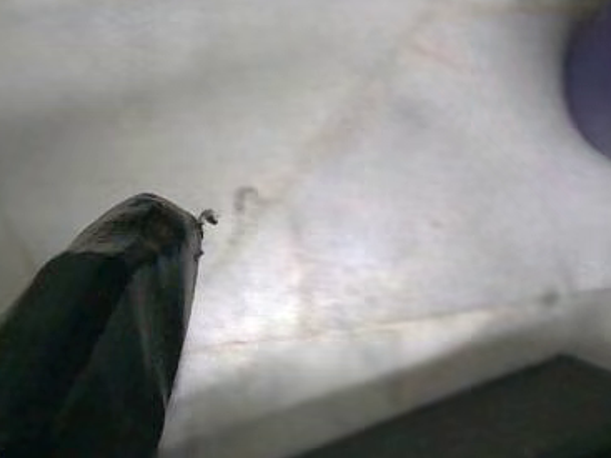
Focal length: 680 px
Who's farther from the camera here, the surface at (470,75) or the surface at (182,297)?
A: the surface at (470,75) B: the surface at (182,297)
A
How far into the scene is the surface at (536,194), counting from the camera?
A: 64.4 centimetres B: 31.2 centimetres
A
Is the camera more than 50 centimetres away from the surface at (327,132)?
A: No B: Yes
B
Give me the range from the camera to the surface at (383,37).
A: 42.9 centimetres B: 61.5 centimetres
B
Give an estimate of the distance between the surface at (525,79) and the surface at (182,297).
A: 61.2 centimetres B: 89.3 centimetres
A
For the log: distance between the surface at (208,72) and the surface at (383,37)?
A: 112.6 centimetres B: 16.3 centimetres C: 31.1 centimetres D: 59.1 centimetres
B
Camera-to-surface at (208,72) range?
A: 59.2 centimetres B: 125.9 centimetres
A
